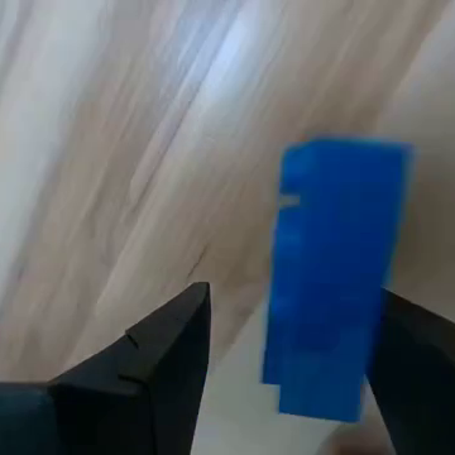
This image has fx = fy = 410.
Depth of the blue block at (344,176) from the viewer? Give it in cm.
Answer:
8.2 cm
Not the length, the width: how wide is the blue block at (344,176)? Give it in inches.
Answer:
0.9 in
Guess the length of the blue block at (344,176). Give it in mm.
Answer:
61 mm
